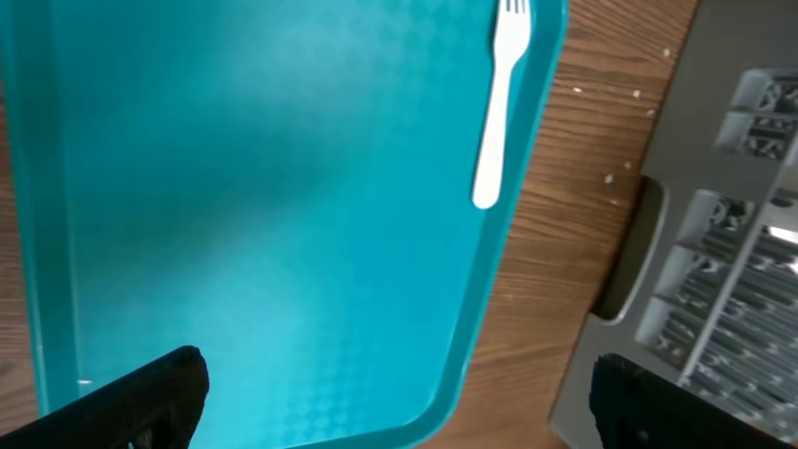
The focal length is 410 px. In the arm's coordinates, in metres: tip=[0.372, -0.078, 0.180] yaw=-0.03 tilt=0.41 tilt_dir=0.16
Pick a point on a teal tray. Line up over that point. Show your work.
Teal tray: pixel (245, 131)
Going straight down, the gripper lands at: (281, 177)
Gap right in the image ≈ -0.018 m
Gap up in the image ≈ 0.029 m
Image right, in the arm's axes = (cos(yaw), sin(yaw)) = (cos(-0.03), sin(-0.03)) = (1.000, -0.030)
Image up, in the arm's axes = (-sin(yaw), cos(yaw)) = (0.030, 1.000)
Move = gap right · image right + gap up · image up = -0.018 · (1.000, -0.030) + 0.029 · (0.030, 1.000) = (-0.017, 0.030) m
New position = tip + move = (0.372, -0.078) + (-0.017, 0.030) = (0.355, -0.048) m
Distance to move = √((-0.017)² + 0.030²) = 0.034 m
Lined up to begin with (within 0.02 m)? 0.034 ≥ 0.02, so no
